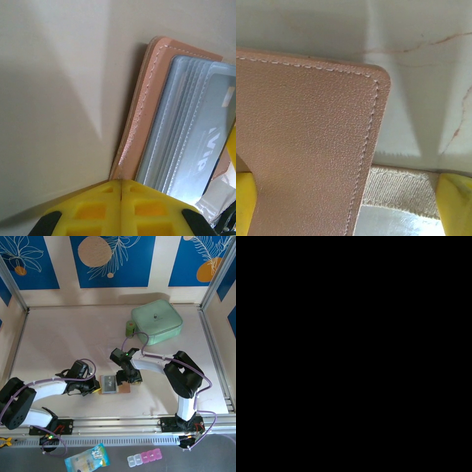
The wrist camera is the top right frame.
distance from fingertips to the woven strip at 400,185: 2.2 centimetres
